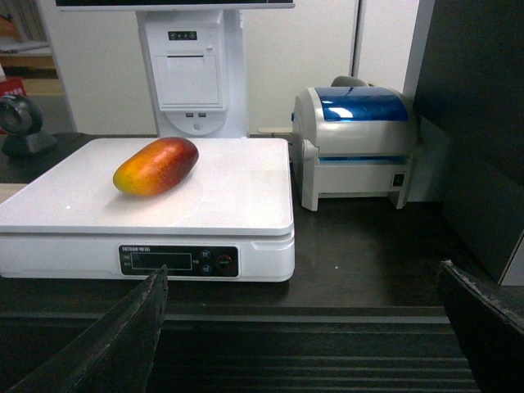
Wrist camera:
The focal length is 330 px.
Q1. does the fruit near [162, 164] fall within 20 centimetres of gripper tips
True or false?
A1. false

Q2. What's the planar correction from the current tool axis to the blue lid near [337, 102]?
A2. 8.8 centimetres right and 4.7 centimetres down

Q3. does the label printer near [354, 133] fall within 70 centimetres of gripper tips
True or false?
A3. true

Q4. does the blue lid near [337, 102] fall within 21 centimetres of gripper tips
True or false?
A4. false

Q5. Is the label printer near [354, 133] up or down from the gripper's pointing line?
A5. down

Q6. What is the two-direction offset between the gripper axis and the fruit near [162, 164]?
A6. 13.8 centimetres left and 8.5 centimetres down

